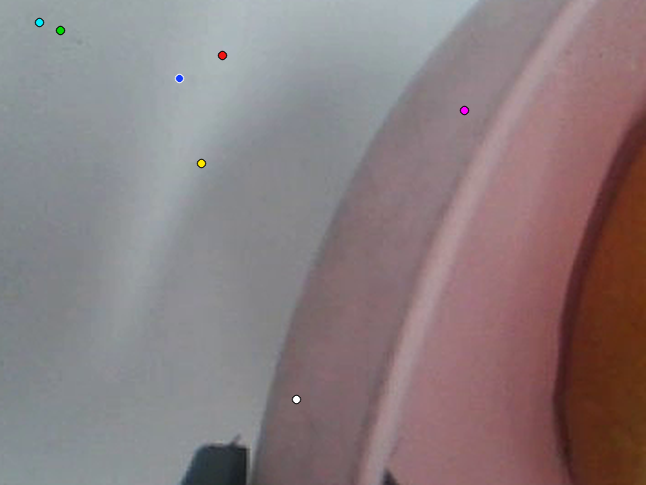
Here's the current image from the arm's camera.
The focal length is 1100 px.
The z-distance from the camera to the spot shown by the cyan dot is nineteen centimetres.
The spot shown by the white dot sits ten centimetres from the camera.
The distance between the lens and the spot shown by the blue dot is twenty centimetres.
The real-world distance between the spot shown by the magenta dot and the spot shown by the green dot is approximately ten centimetres.
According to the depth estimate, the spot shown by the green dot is nineteen centimetres from the camera.
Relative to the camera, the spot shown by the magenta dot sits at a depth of eleven centimetres.
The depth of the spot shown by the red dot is twenty-one centimetres.
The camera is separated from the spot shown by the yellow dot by twenty-one centimetres.
